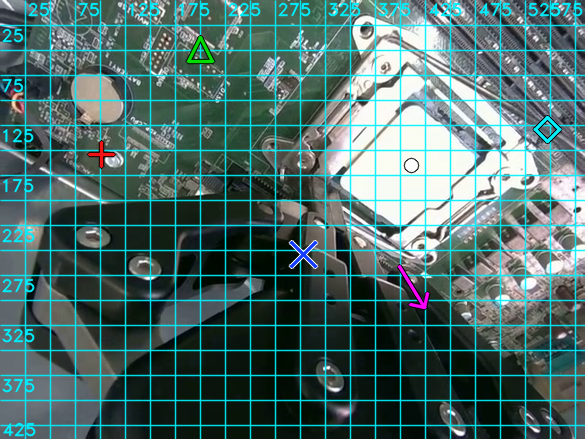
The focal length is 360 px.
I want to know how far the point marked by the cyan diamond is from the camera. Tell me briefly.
About 5.6 inches.
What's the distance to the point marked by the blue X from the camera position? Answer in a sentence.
Its depth is about 3.8 inches.
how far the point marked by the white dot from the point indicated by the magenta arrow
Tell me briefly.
About 2.5 inches.
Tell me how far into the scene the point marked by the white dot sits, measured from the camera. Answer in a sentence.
The depth is 5.7 inches.
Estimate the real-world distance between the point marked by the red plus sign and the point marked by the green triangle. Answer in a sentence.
They're about 2.6 inches apart.
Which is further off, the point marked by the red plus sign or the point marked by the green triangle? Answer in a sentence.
It would be the point marked by the red plus sign.
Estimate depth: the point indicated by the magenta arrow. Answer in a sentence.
I'd estimate 4.2 inches.
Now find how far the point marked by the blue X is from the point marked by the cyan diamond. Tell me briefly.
About 4.6 inches apart.
